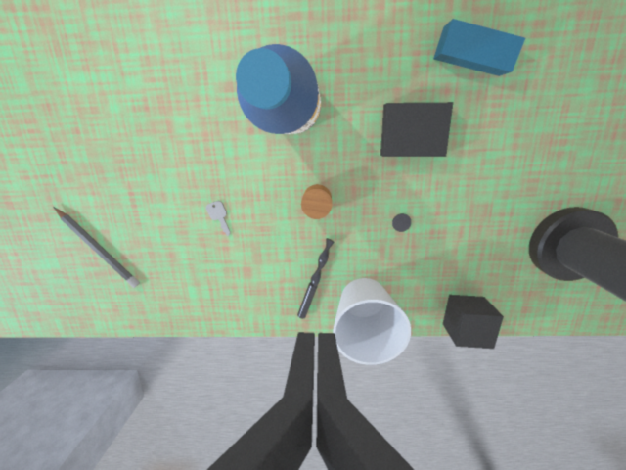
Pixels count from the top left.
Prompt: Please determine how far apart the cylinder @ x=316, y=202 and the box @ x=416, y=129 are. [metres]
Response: 0.130 m

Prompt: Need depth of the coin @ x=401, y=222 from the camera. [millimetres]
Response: 374 mm

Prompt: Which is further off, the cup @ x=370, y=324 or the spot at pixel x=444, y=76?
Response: the cup @ x=370, y=324

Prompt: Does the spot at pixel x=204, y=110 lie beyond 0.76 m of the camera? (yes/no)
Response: no

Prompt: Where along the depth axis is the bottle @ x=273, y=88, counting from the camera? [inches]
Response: 6.7 in

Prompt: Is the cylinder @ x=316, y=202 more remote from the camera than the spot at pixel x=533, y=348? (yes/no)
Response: no

